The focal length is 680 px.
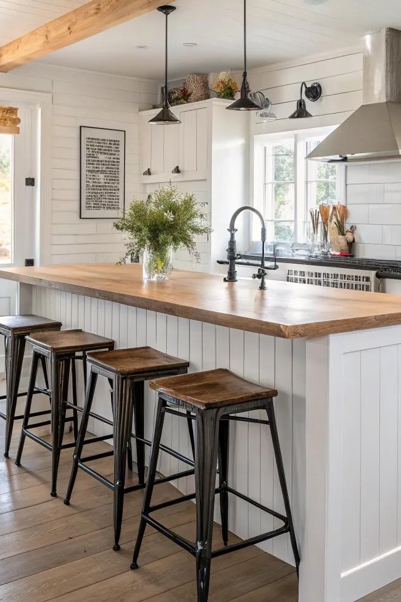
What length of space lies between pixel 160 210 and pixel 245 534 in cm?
160

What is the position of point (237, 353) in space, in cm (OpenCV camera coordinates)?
(15, 21, 283)

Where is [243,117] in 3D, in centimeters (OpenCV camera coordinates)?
(38, -161, 588)

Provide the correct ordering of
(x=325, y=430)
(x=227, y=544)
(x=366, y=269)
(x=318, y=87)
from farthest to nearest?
(x=318, y=87)
(x=366, y=269)
(x=227, y=544)
(x=325, y=430)

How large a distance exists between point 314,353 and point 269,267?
3.87ft

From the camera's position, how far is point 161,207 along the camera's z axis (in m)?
3.52

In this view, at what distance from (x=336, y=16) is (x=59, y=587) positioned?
3.67m

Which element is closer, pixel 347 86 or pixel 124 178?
pixel 347 86

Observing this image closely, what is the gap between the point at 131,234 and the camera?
11.6 ft

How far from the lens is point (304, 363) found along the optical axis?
246 cm

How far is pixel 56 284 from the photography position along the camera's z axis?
3.69m

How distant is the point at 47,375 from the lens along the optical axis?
161 inches

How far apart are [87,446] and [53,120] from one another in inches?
124

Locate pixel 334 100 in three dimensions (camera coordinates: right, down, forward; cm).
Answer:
(105, -157, 522)

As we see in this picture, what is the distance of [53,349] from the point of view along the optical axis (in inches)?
135

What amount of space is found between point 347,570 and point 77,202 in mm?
4521

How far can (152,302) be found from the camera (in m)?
2.87

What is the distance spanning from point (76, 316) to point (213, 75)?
116 inches

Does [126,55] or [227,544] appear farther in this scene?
[126,55]

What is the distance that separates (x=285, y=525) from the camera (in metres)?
2.48

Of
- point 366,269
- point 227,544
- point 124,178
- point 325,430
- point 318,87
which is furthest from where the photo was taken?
point 124,178

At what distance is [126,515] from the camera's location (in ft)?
10.1

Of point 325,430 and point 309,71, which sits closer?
point 325,430
